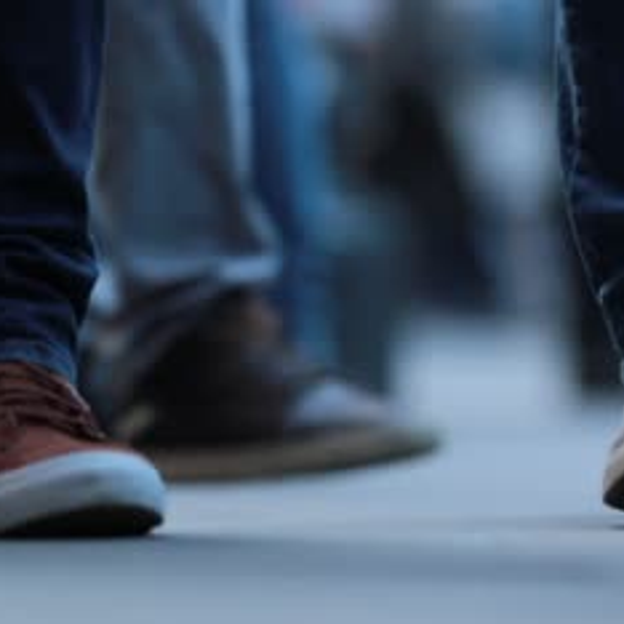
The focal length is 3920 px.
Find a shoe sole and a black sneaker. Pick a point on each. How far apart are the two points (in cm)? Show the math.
Shoe sole: at (292, 457), depth ~ 369.2 cm
Black sneaker: at (257, 406), depth ~ 372.7 cm
Offset in the image plane ~ 5.9 cm
Depth offset = 372.7 - 369.2 = 3.5 cm
Straight-line distance = sqrt(offset in the image plane**2 + depth offset**2) = sqrt(5.9**2 + 3.5**2) = 6.9 cm
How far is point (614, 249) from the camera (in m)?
2.83
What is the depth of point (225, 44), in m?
3.66
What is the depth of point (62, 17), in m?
2.74
